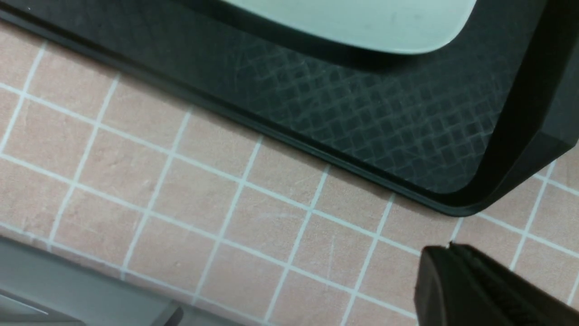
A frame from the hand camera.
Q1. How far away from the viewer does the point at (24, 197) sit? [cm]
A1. 25.9 cm

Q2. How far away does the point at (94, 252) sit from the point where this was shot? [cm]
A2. 26.5 cm

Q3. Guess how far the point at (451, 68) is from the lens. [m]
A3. 0.280 m

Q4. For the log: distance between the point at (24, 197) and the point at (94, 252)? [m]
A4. 0.055 m

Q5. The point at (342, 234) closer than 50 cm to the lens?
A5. yes

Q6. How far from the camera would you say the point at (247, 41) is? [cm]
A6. 26.7 cm

